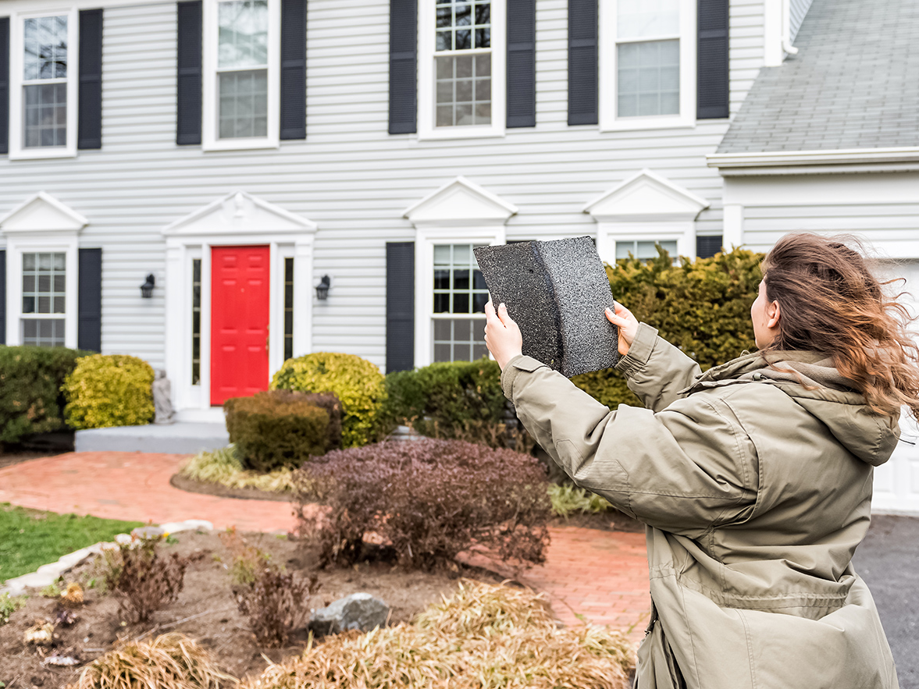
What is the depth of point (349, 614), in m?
4.297
